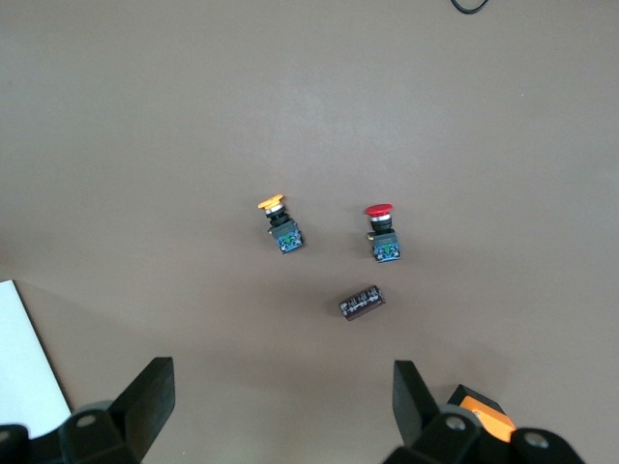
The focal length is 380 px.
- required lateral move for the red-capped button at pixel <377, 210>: right
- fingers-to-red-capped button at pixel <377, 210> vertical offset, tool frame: up by 5cm
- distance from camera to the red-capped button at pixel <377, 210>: 52cm
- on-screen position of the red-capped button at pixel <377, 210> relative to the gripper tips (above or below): above
